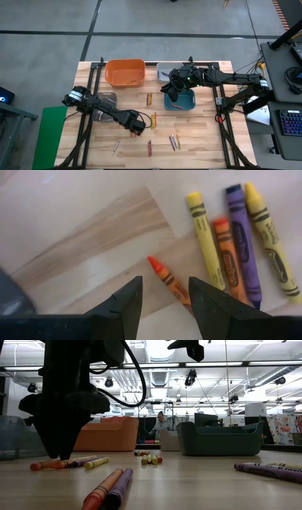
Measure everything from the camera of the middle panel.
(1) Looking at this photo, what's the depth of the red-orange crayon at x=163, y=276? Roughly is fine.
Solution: 0.11 m
